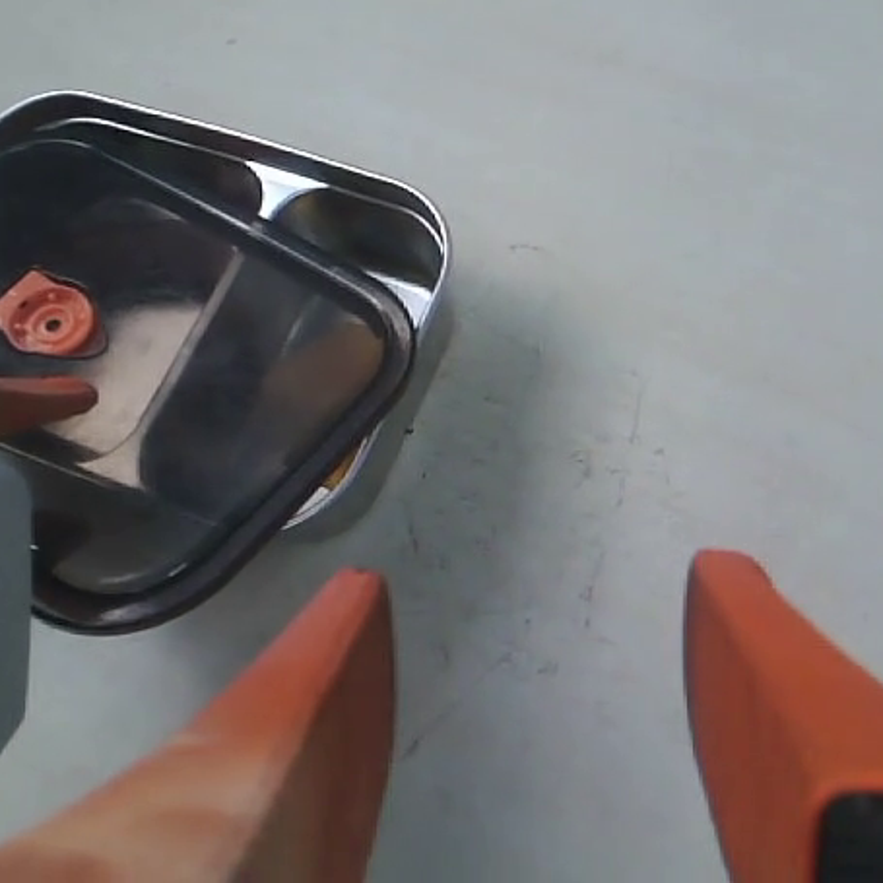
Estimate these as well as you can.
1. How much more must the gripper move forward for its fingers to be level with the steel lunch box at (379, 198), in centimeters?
28.5
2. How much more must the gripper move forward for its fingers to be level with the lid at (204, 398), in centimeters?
21.2
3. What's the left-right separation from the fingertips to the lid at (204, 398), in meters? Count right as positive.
-0.114
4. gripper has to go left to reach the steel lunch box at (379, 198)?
Yes
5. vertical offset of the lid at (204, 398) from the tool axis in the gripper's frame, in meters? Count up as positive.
-0.051
